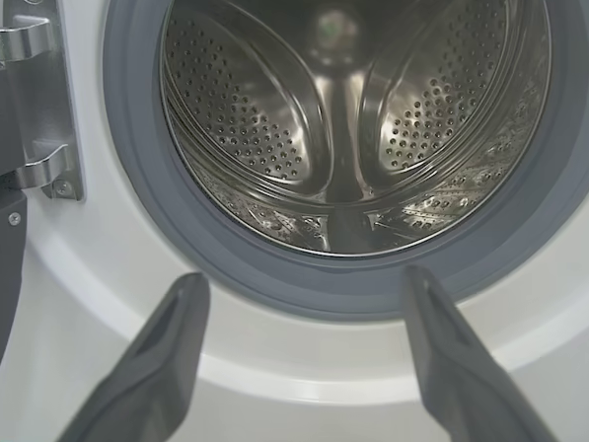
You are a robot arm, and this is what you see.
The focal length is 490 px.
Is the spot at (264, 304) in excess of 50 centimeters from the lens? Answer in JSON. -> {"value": false}
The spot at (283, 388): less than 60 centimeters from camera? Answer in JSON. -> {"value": true}
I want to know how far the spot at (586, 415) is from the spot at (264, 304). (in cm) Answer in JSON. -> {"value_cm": 31.2}
